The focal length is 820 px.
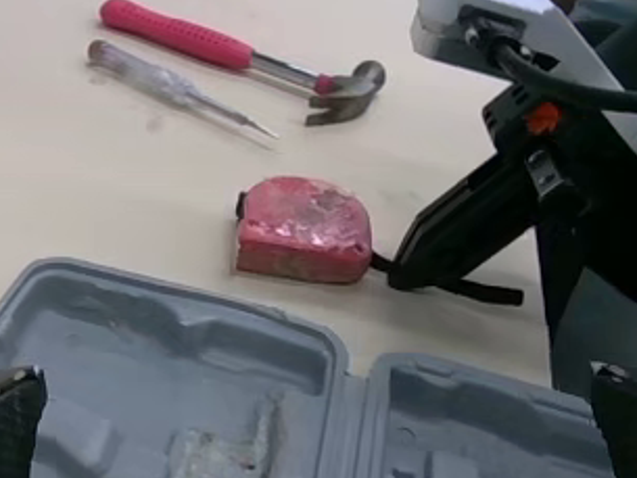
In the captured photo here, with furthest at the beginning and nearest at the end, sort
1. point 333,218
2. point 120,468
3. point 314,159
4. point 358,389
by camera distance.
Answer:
point 314,159
point 333,218
point 358,389
point 120,468

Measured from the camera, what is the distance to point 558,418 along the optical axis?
0.29 meters

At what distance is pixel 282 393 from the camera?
0.28 metres

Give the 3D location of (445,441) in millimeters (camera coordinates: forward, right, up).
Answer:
(283, 43, -70)

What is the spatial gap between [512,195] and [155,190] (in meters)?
0.16

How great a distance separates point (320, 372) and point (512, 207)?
0.343ft

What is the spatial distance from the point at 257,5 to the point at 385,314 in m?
0.32

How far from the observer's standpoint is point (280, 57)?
0.53 m

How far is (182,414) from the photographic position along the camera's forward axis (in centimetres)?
26.8

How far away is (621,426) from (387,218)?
311 millimetres

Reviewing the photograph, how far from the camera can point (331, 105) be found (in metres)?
0.48

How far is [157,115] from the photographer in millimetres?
438

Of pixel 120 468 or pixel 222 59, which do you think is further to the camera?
pixel 222 59

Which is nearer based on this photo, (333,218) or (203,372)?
(203,372)

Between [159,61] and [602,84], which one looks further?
[159,61]

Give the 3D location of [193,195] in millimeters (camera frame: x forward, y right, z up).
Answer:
(387, -60, 20)

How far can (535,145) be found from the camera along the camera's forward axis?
0.32m

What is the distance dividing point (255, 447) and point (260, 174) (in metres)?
0.18

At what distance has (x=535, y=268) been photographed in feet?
1.32

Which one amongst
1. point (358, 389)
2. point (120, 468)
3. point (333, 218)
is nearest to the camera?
point (120, 468)

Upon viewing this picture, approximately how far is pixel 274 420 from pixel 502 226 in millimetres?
129

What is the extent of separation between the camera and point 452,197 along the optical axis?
1.166 feet

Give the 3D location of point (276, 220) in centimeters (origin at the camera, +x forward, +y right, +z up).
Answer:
(35.1, -1.9, 0.7)
